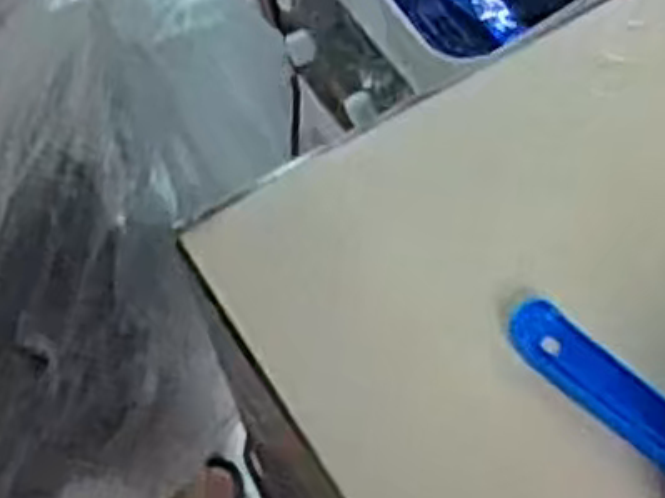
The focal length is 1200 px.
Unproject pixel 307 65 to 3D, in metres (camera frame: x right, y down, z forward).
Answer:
(-0.024, -0.177, 1.156)

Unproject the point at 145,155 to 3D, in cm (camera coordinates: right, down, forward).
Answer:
(-10.3, -5.2, 67.0)

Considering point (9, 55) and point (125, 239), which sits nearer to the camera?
point (9, 55)

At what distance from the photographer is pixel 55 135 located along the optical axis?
0.592 meters

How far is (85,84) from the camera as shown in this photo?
0.595 m

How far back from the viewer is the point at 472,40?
91.9 centimetres

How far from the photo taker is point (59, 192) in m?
0.621

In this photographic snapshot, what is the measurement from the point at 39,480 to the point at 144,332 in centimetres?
13.6

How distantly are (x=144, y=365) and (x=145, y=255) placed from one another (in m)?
0.118

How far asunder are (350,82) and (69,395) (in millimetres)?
466

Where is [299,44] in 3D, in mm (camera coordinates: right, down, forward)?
(-32, -198, 1155)

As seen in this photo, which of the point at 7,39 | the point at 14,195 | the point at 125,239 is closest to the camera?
the point at 7,39

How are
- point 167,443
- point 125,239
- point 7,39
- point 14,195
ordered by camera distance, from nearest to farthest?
point 7,39 → point 14,195 → point 125,239 → point 167,443

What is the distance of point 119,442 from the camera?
86.0cm

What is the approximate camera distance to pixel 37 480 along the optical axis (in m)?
0.819

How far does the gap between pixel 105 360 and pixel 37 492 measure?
132 millimetres

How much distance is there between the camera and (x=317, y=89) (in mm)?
1158

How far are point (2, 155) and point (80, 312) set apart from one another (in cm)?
16.1

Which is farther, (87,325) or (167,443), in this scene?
(167,443)

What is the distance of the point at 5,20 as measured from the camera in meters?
0.527

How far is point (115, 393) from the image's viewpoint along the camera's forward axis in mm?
800

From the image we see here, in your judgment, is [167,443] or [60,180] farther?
[167,443]

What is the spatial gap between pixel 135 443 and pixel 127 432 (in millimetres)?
27
